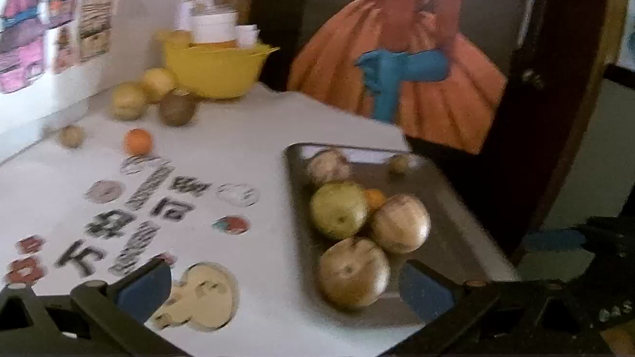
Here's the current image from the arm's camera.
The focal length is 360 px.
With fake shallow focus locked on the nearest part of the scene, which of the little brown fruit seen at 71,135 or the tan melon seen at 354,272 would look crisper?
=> the tan melon
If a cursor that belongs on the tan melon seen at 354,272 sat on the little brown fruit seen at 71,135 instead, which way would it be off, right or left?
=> left
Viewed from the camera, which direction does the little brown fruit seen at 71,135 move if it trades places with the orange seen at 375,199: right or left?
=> right
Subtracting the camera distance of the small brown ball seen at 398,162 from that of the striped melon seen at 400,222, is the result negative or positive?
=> negative
